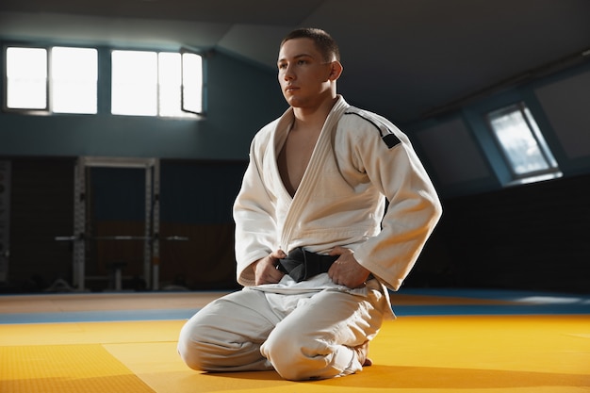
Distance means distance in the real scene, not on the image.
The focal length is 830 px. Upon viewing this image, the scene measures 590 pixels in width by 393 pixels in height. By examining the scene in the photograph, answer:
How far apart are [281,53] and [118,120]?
1034 cm

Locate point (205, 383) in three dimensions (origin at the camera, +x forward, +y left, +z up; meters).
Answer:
(2.58, 0.28, -0.58)

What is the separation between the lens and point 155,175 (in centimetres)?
1278

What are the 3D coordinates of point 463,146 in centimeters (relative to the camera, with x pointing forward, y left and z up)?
(1246, -252, 75)

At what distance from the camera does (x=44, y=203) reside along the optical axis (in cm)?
1384

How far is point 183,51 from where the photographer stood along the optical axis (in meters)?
12.7

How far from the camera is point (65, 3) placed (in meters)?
10.8

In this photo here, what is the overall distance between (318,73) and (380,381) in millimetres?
1110

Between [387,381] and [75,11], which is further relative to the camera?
[75,11]

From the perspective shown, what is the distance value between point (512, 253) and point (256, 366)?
33.3 ft

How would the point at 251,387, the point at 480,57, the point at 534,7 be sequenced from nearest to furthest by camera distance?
the point at 251,387
the point at 534,7
the point at 480,57

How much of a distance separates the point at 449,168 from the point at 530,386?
11.0 meters

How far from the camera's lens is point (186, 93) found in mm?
13016

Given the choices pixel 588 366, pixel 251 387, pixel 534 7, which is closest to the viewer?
pixel 251 387

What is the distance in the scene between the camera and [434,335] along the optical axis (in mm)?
4383

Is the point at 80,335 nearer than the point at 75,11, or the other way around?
the point at 80,335

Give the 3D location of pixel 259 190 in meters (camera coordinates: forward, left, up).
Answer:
(3.21, 0.14, 0.02)

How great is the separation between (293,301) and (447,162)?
10690mm

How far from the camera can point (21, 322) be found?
572cm

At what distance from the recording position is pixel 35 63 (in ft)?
41.6

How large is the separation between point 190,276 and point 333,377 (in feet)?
37.8

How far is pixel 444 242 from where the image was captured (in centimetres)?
1451

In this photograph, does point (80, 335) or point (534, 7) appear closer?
point (80, 335)
